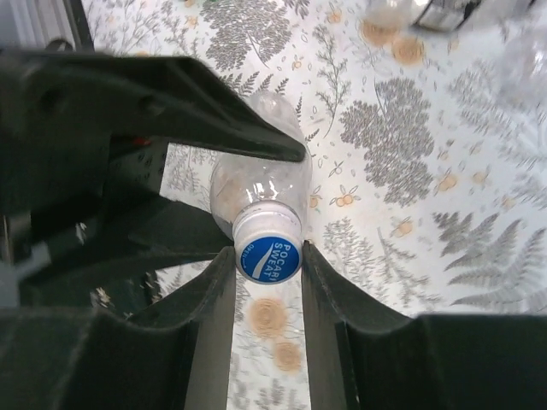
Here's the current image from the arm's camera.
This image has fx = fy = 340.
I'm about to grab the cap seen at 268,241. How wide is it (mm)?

28

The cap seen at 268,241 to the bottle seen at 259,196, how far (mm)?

32

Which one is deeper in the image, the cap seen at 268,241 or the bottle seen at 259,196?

bottle

